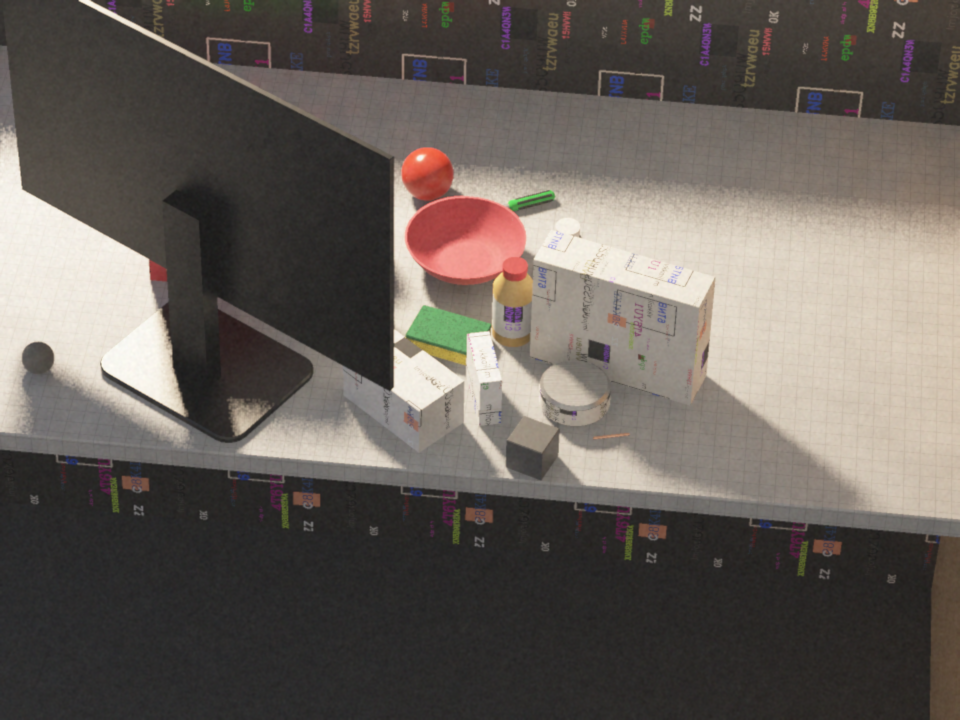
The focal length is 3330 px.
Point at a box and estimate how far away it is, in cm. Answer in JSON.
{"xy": [622, 316], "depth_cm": 393.5}
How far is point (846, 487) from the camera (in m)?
3.899
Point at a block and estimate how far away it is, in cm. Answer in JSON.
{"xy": [532, 448], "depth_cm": 386.9}
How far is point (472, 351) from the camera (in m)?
3.946
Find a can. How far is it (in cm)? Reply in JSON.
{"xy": [574, 393], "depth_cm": 395.2}
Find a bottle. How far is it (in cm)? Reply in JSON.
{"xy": [512, 304], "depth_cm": 400.7}
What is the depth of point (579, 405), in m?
3.938
